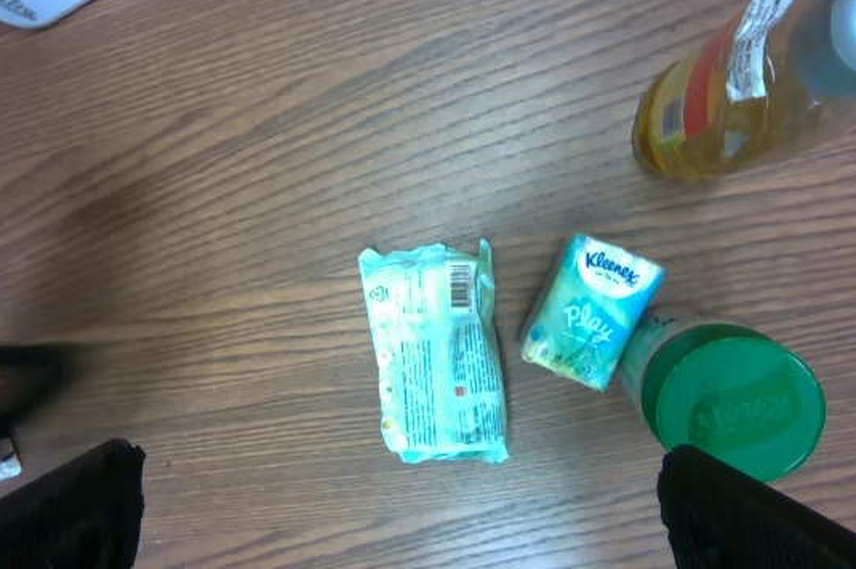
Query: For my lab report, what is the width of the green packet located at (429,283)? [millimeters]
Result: 69 mm
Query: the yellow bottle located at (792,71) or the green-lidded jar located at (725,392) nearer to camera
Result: The yellow bottle
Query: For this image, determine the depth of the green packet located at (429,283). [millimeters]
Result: 292 mm
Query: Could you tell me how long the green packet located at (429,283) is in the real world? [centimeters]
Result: 12.3 cm
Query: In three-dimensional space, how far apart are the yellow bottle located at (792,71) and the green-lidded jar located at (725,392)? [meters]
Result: 0.127 m
